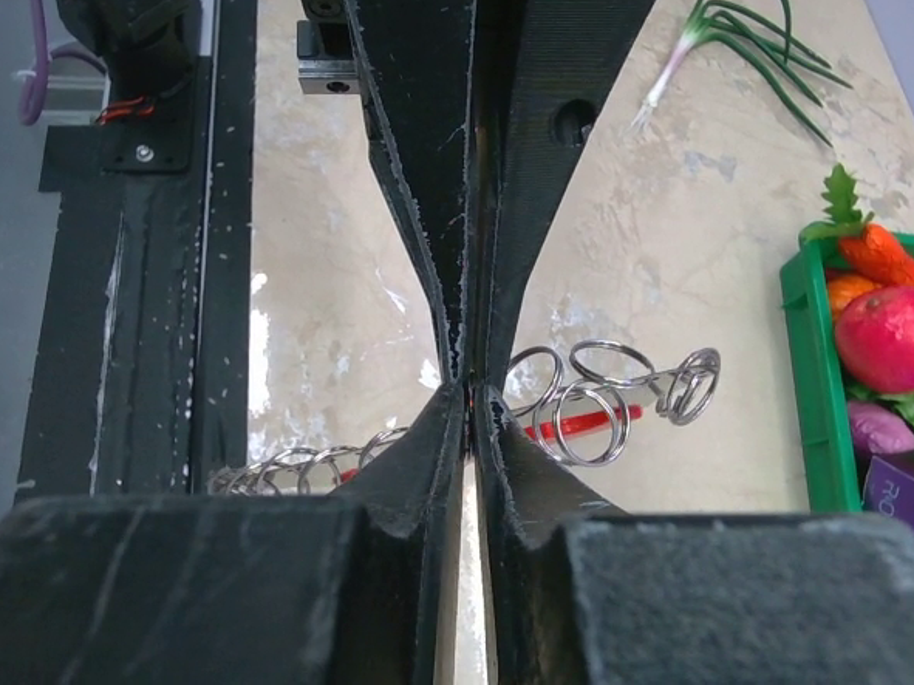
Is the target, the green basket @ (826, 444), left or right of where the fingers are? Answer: Right
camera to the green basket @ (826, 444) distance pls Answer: ~473 mm
